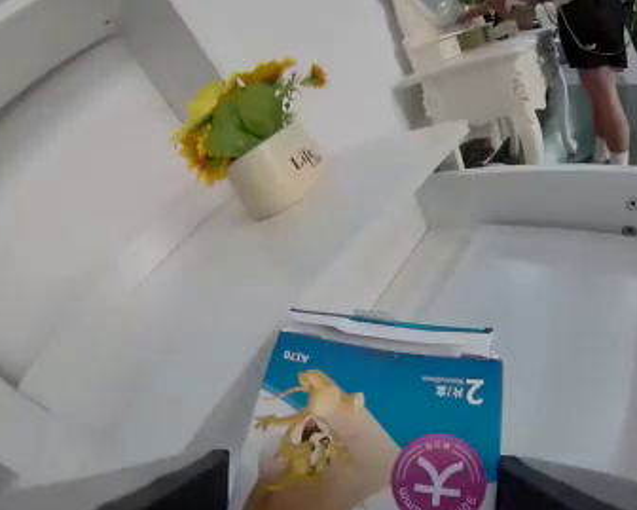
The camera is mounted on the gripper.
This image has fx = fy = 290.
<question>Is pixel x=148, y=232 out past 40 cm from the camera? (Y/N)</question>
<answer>Y.</answer>
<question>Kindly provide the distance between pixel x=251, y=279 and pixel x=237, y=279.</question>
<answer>About 2.5 cm.</answer>
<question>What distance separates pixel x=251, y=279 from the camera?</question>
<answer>About 26.6 cm.</answer>
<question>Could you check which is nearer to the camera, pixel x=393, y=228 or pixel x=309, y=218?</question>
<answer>Pixel x=309, y=218.</answer>
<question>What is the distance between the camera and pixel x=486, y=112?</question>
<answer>About 90.4 cm.</answer>
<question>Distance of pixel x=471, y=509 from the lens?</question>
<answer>About 4.7 cm.</answer>
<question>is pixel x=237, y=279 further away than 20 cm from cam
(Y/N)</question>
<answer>Y.</answer>
